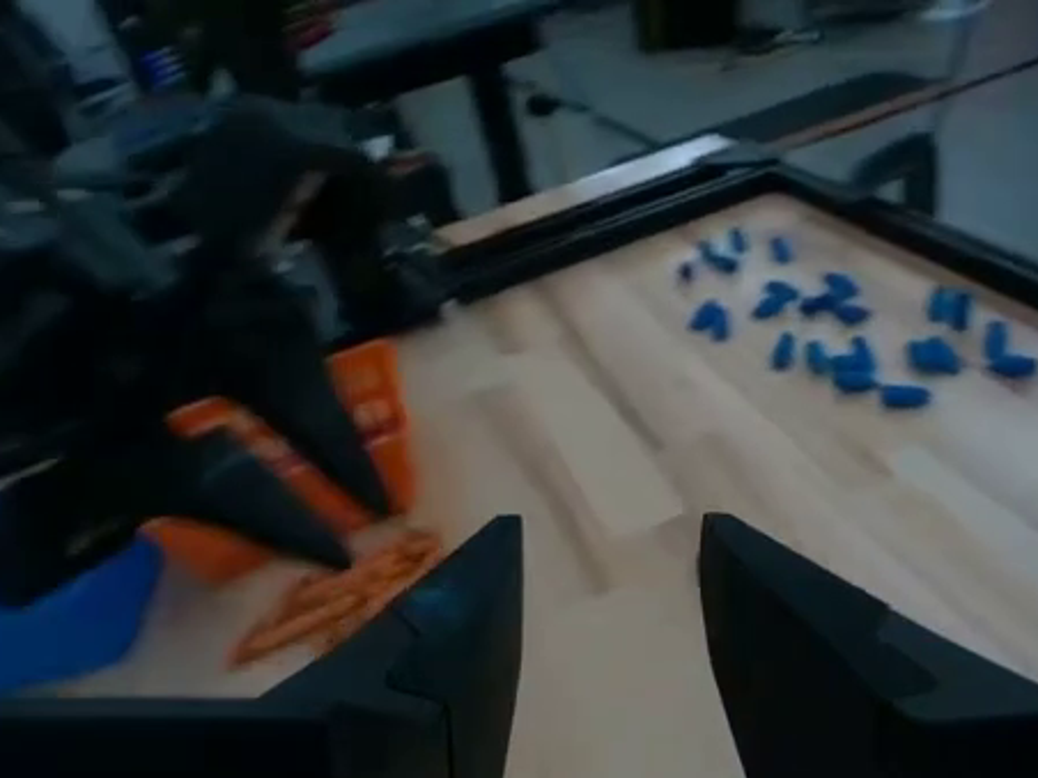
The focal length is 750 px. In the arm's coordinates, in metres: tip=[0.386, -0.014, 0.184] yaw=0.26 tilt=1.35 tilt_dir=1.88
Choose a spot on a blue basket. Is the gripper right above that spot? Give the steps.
Blue basket: at (37, 646)
Spot straight below the gripper: below the image
Gap right in the image ≈ -0.299 m
Gap up in the image ≈ 0.157 m
Image right, in the arm's axes = (cos(yaw), sin(yaw)) = (cos(0.26), sin(0.26)) = (0.966, 0.257)
Image up, in the arm's axes = (-sin(yaw), cos(yaw)) = (-0.257, 0.966)
Move = gap right × image right + gap up × image up = -0.299 × (0.966, 0.257) + 0.157 × (-0.257, 0.966) = (-0.329, 0.075) m
Goal = tip + move = (0.386, -0.014) + (-0.329, 0.075) = (0.057, 0.061) m
Length of the move = √((-0.329)² + 0.075²) = 0.337 m
Lined up (within 0.02 m)? 0.337 ≥ 0.02, so no
